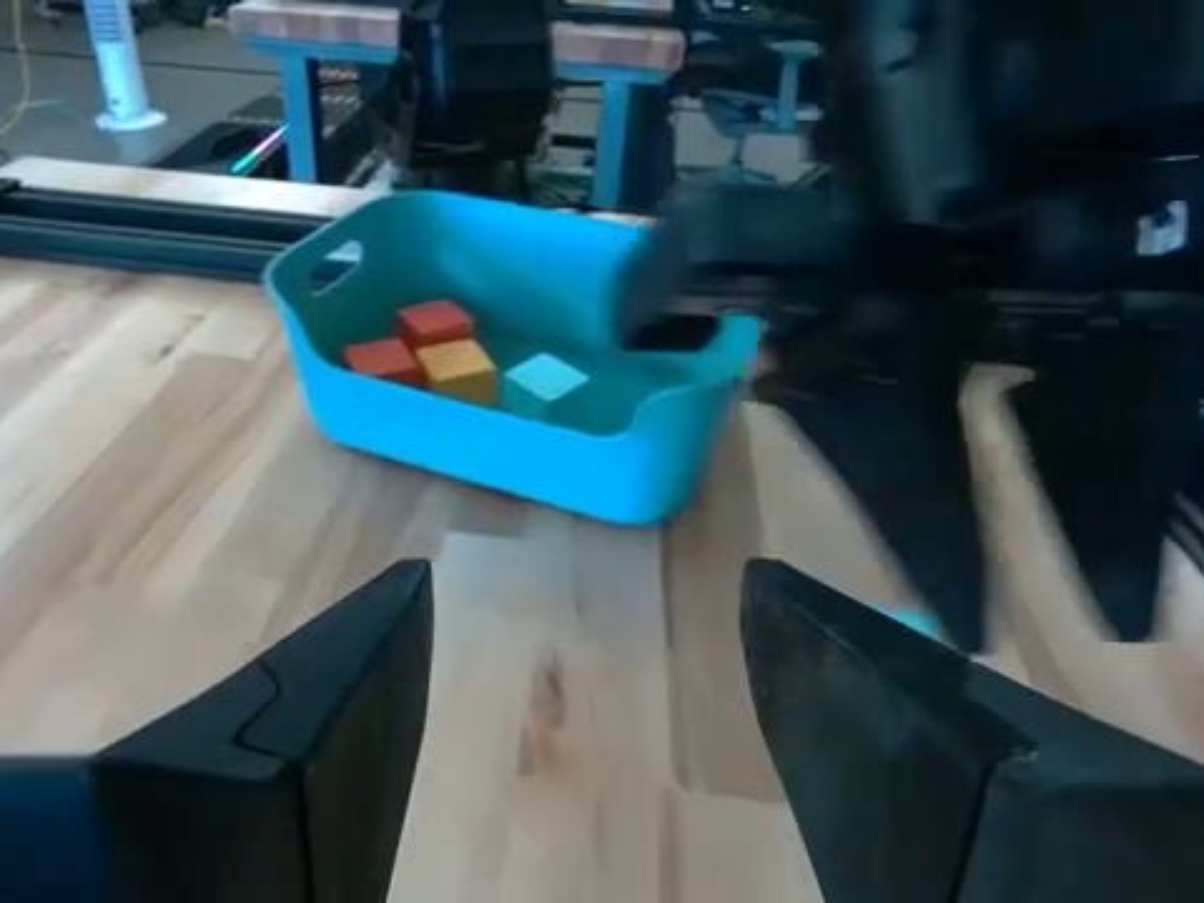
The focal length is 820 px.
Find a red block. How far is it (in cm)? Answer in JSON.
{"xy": [435, 324], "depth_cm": 41.1}
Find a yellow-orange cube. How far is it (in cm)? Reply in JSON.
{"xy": [462, 377], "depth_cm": 37.6}
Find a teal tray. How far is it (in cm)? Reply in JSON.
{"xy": [520, 262], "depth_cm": 43.0}
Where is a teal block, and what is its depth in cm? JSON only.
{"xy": [543, 380], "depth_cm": 37.3}
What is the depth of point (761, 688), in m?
0.098
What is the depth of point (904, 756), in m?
0.070
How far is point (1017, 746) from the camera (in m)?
0.061
